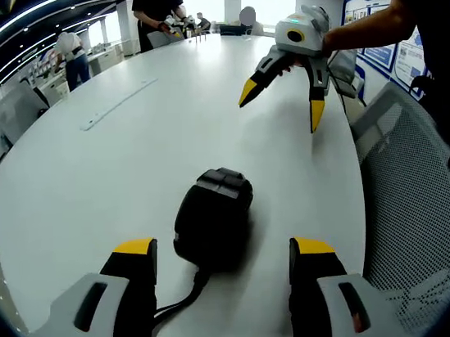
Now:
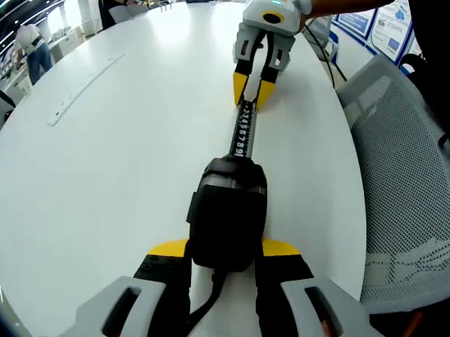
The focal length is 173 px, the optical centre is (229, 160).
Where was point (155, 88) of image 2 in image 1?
[183, 112]
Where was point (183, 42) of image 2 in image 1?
[213, 73]
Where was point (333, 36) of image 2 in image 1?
[359, 70]
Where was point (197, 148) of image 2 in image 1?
[212, 165]
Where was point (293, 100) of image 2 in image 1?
[306, 131]
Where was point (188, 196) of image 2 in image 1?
hidden
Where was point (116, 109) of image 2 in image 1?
[148, 125]
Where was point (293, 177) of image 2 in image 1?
[295, 198]
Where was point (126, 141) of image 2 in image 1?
[152, 152]
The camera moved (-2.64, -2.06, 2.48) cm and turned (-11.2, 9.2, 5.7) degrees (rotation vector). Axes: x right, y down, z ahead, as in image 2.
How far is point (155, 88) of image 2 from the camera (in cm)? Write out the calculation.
Match in image 1: (183, 112)
Lens distortion: too large to triangulate
Estimated depth ≈ 28.3 cm
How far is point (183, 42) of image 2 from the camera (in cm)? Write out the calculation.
Match in image 1: (213, 73)
Lens distortion: too large to triangulate
Estimated depth ≈ 42.3 cm
